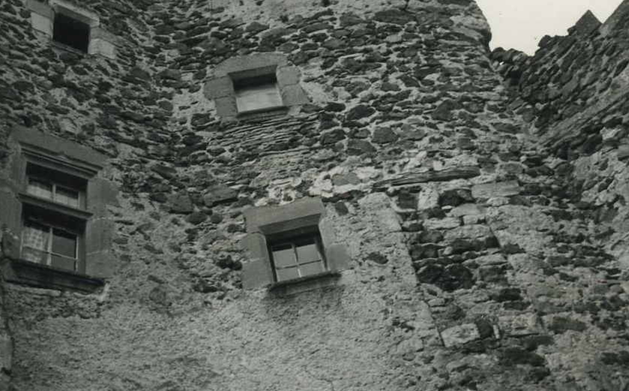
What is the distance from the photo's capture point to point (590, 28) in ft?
30.9

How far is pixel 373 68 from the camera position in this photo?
384 inches

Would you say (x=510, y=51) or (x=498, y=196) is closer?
(x=498, y=196)

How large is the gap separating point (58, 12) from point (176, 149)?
89.6 inches

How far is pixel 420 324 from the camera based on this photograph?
23.7ft

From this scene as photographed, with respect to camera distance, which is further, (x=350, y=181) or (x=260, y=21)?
(x=260, y=21)

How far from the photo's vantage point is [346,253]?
25.7ft

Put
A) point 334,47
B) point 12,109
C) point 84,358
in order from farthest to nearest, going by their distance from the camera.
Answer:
point 334,47, point 12,109, point 84,358

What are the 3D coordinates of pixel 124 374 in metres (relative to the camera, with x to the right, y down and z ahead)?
(-1.45, 1.37, 6.69)

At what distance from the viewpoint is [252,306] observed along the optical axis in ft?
24.6

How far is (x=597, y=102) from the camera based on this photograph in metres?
8.95

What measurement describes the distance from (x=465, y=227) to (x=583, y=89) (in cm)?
229

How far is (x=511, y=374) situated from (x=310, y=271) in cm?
201

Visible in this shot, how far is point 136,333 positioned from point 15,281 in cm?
104

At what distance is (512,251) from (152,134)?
379 cm

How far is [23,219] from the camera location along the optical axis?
7.38 meters

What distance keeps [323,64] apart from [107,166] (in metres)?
2.90

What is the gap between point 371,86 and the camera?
375 inches

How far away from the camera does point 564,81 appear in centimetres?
944

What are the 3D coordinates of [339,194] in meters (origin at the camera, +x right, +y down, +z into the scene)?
(0.24, -0.01, 8.37)

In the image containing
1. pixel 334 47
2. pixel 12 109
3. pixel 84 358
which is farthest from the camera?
pixel 334 47

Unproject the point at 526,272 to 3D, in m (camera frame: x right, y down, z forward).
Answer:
(1.85, 0.67, 7.71)

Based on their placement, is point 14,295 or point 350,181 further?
point 350,181
